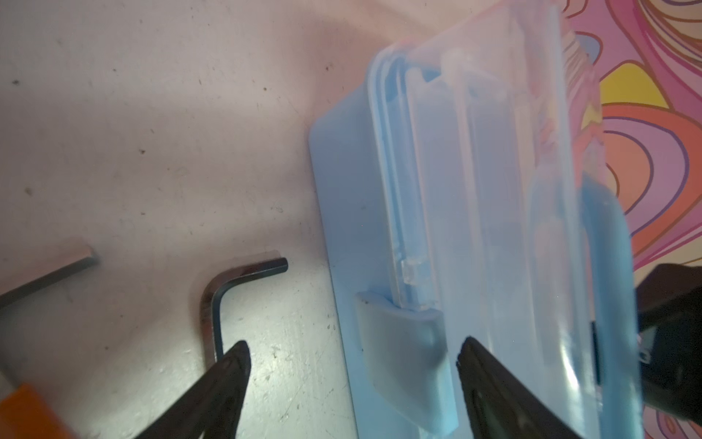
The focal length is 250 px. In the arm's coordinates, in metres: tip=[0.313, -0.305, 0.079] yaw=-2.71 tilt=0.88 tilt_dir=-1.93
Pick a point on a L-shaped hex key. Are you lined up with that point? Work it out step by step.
L-shaped hex key: at (216, 304)
Going straight down, the gripper lands at: (276, 319)
Gap right in the picture: about -0.032 m
Gap up in the picture: about 0.012 m
Picture right, in the arm's axes = (cos(yaw), sin(yaw)) = (cos(-2.71), sin(-2.71)) = (-0.908, -0.418)
Picture up, in the arm's axes = (-sin(yaw), cos(yaw)) = (0.418, -0.908)
Move = gap right * picture right + gap up * picture up = -0.032 * (-0.908, -0.418) + 0.012 * (0.418, -0.908) = (0.034, 0.002) m
Goal = tip + move = (0.313, -0.305) + (0.034, 0.002) = (0.347, -0.303) m
Length of the move = sqrt(0.034^2 + 0.002^2) = 0.034 m
Lined up (within 0.02 m)? 0.034 >= 0.02, so no
